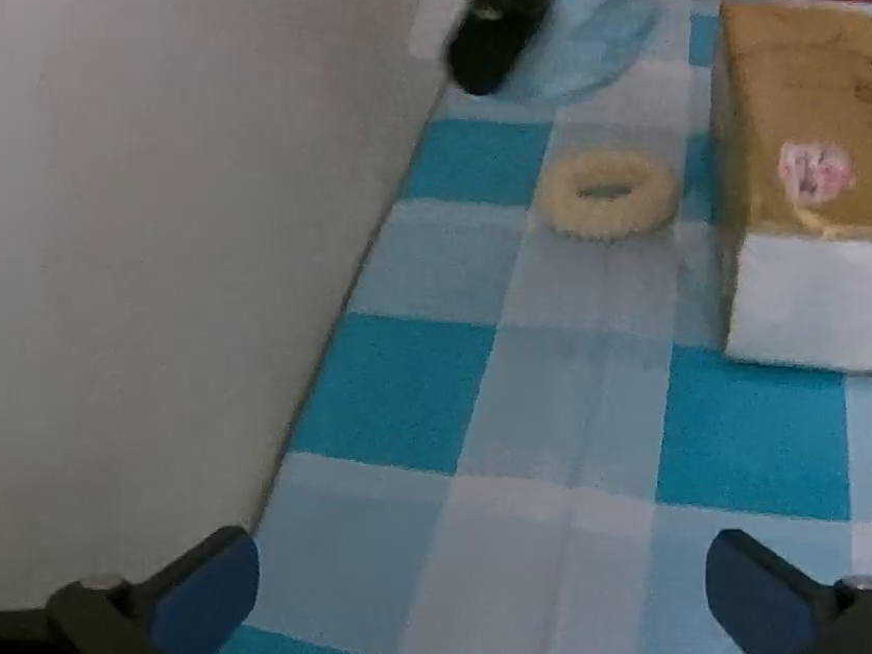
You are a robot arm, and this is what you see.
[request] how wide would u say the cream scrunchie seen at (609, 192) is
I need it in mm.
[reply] Around 52 millimeters across.
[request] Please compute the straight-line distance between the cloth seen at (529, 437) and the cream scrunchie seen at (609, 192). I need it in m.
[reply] I'd say 0.104 meters.
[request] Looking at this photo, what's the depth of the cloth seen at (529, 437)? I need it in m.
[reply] Its depth is about 0.225 meters.
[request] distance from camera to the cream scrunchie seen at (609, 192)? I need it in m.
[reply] Maybe 0.278 meters.
